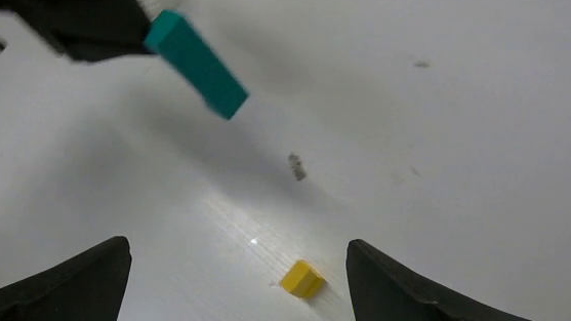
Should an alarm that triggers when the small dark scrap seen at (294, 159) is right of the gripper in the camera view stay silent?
No.
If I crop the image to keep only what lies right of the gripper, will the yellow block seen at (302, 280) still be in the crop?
Yes.
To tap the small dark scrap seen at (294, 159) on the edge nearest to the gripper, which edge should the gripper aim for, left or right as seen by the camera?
Left.
